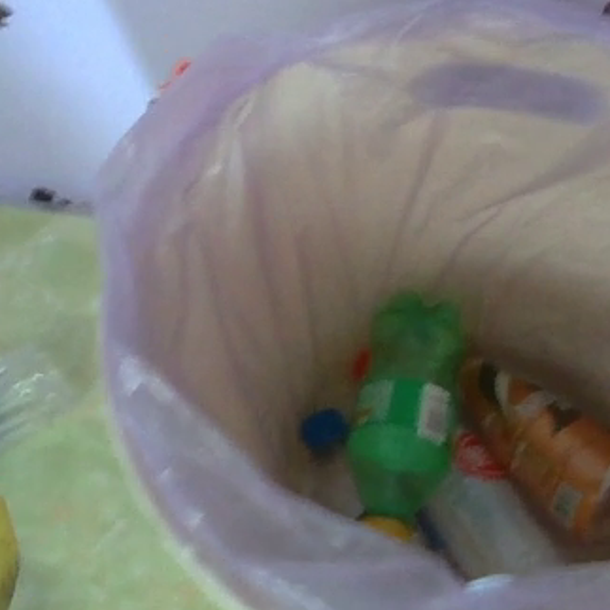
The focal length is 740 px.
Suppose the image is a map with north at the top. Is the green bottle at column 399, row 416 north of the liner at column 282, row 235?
no

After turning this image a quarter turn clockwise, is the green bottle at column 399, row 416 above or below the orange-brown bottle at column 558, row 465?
above

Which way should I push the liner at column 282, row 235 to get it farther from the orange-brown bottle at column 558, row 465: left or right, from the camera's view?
left

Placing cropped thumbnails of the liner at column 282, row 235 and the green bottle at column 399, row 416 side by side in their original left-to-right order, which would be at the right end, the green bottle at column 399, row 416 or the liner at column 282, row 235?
the green bottle

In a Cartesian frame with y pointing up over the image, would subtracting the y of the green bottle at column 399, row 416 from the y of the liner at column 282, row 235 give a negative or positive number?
positive

